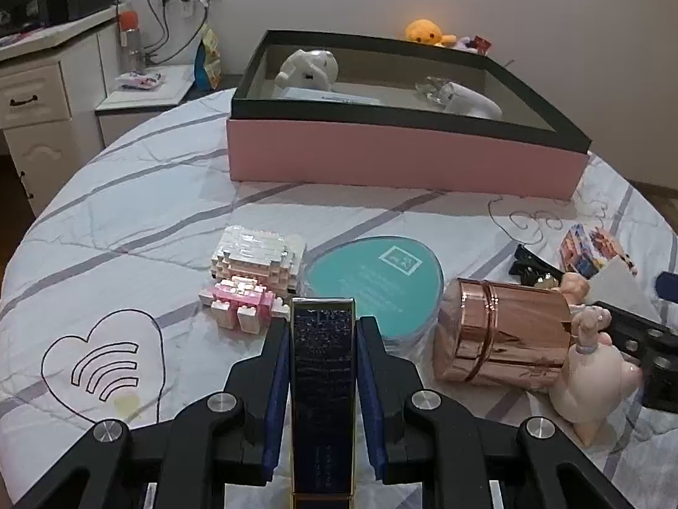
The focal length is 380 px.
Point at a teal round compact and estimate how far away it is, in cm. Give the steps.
Location: (393, 277)
Opposite edges: (331, 249), (436, 314)
Span in the image = sqrt((436 - 331)**2 + (314 - 249)**2) = 123 px
Actual span ~ 5.1 cm
Distance from the camera = focal length * actual span / span in the image = 380 * 5.1 / 123 = 15.8 cm
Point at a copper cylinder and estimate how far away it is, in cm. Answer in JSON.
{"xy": [499, 333], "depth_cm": 12.7}
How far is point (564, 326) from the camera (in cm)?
12.6
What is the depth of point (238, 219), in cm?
21.8
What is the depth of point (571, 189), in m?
0.26
